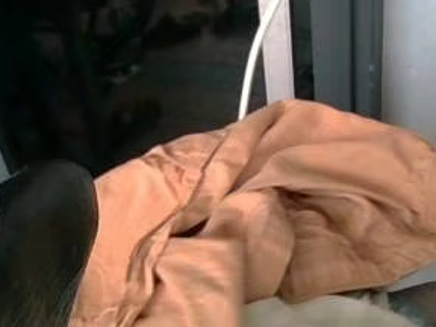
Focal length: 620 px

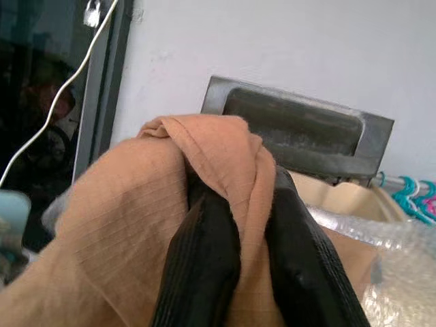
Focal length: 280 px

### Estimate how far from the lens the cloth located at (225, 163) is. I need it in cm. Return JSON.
{"result_cm": 7.1}

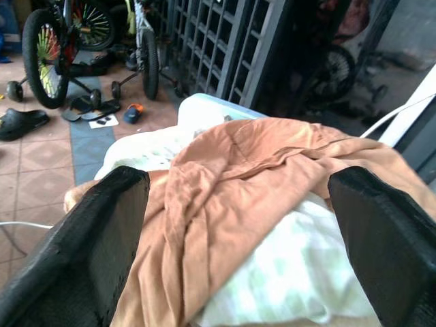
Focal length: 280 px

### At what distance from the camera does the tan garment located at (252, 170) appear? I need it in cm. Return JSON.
{"result_cm": 32.9}

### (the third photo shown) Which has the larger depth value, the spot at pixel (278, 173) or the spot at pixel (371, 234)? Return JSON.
{"result": "spot at pixel (278, 173)"}

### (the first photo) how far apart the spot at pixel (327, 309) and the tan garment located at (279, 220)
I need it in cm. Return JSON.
{"result_cm": 5.8}

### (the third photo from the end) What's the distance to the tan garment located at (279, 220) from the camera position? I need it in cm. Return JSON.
{"result_cm": 33.4}

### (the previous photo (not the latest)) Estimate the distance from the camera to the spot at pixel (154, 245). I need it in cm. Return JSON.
{"result_cm": 7.9}

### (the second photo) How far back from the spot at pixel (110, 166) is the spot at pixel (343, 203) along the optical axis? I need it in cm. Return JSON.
{"result_cm": 45.4}

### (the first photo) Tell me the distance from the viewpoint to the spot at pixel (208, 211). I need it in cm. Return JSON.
{"result_cm": 35.7}

